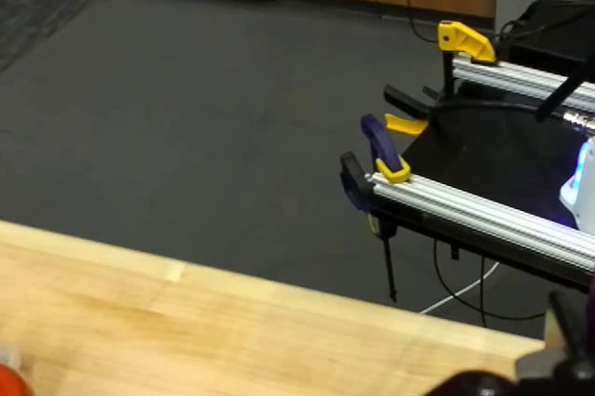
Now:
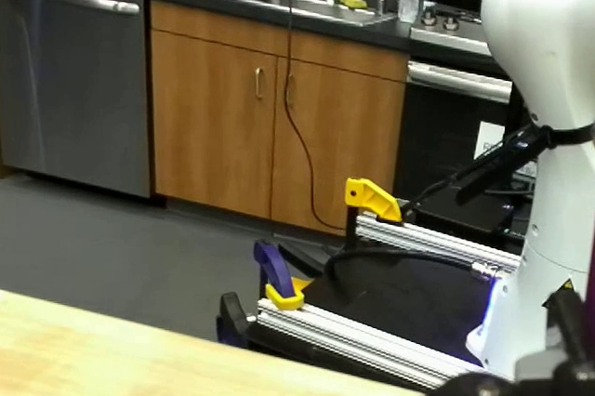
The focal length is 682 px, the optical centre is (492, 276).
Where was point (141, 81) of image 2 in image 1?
out of view
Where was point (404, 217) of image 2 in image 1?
[499, 55]
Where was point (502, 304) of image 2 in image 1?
[589, 166]
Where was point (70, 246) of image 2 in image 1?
[201, 54]
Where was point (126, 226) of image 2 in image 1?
[245, 25]
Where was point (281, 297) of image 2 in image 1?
[390, 172]
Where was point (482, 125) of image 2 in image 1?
out of view
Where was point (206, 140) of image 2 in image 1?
out of view
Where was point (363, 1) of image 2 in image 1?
out of view
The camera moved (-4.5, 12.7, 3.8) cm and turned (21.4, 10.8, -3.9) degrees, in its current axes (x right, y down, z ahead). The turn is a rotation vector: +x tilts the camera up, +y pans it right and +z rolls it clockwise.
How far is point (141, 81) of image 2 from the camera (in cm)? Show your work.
Match in image 1: out of view, so can't triangulate
Depth ≈ 246.0 cm
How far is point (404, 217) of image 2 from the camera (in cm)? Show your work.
Match in image 1: (499, 55)
Lens distortion: small
Without the rotation = (499, 55) rotated by (-21.4, -10.8, 3.9) degrees = (377, 313)
Parallax in y = 313 - 217 = 96 px
Pixels from centre = 313 - 276 = 37 px
Depth = (focal length · move down - pixels from centre · move ahead) / parallax = (682 · 12.7 - 37 · 3.8) / 96 = (8661.4 - 140.6) / 96 = 8520.8 / 96 = 88.8 cm
